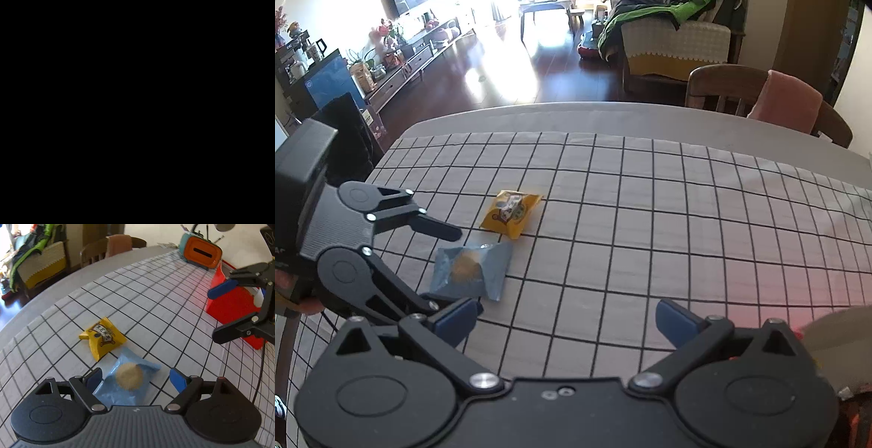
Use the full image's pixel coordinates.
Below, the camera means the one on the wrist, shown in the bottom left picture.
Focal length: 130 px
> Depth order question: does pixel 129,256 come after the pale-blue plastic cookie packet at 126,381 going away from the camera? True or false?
True.
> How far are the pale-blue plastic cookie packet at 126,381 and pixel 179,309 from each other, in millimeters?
202 mm.
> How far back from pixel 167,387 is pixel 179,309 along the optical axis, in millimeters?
103 mm.
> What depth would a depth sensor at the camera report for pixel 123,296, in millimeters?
269 mm.
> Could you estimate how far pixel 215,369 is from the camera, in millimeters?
196 mm.
